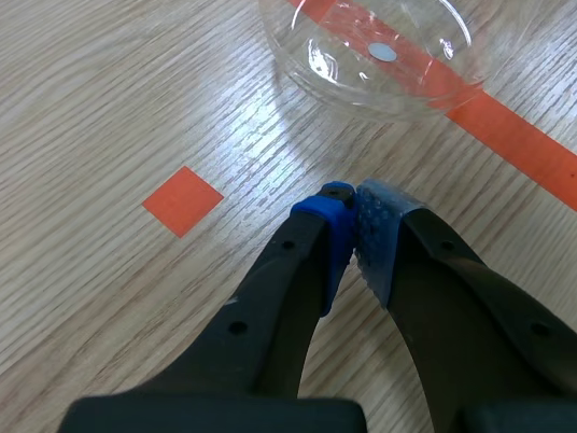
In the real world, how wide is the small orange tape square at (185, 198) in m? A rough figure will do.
0.02 m
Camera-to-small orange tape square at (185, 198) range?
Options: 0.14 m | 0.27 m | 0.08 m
0.14 m
